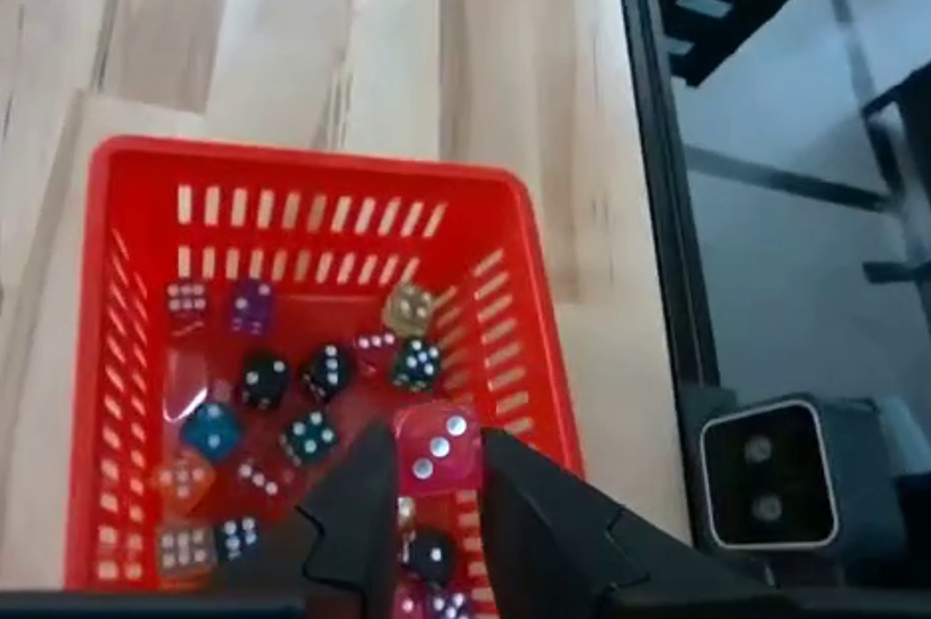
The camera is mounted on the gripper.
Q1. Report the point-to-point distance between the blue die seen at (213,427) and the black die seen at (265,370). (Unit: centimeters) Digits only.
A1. 2.2

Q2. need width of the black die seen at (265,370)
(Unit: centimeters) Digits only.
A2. 1.4

